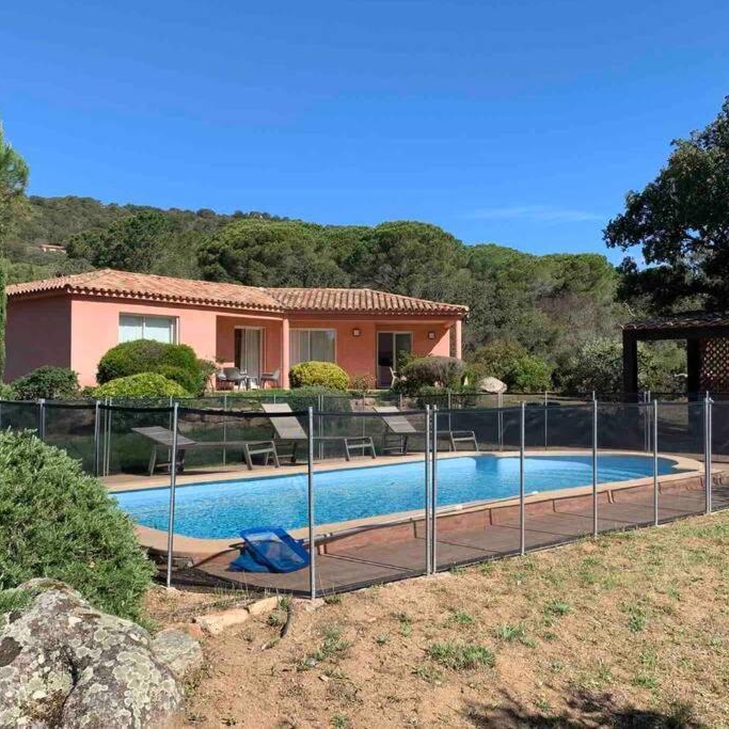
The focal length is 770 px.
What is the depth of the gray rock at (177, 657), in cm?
401.2
